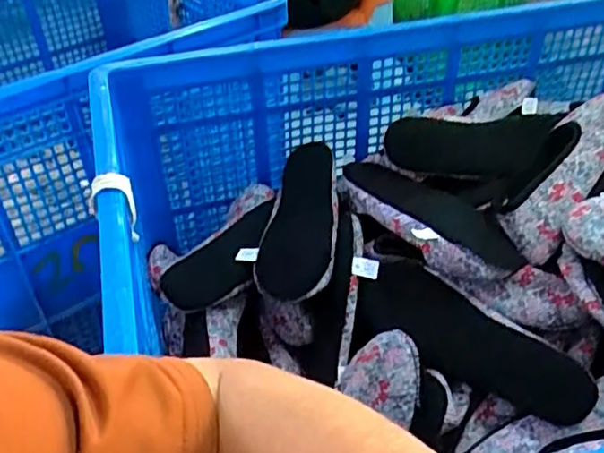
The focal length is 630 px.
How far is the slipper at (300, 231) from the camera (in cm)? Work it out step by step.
Edges: (324, 142), (283, 301)
Actual span across the view ≈ 21.2 cm
Apparent span = √((324 − 283)² + (301 − 142)²) = 164 px
Distance from the camera = focal length × actual span ÷ apparent span = 630 × 21.2 ÷ 164 = 81.4 cm
